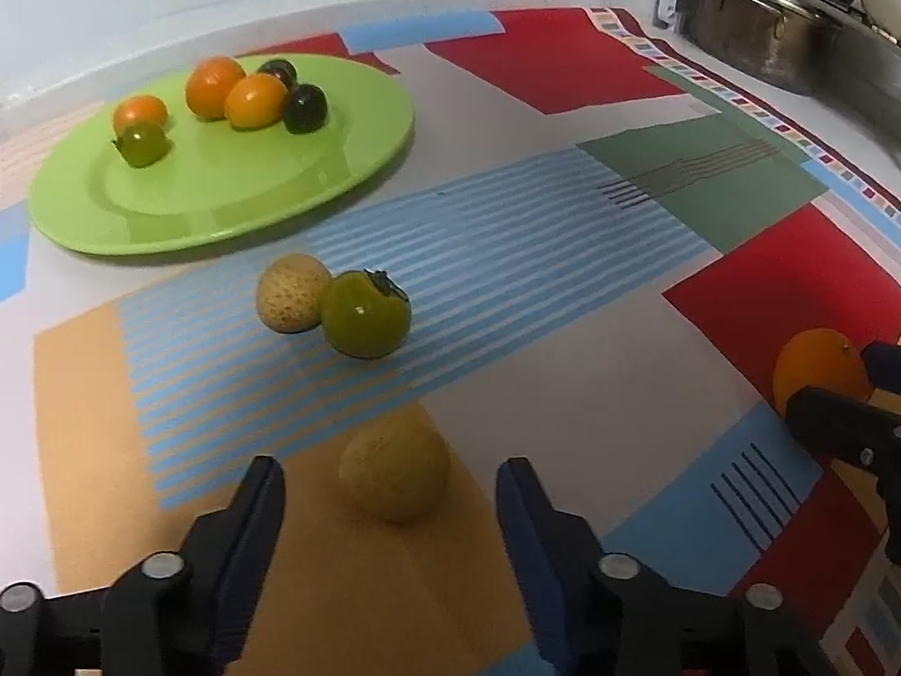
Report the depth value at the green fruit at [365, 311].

Roughly 16 cm

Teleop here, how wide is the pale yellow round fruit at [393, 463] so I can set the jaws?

Roughly 3 cm

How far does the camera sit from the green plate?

Roughly 24 cm

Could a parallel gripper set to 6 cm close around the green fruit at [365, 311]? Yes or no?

Yes

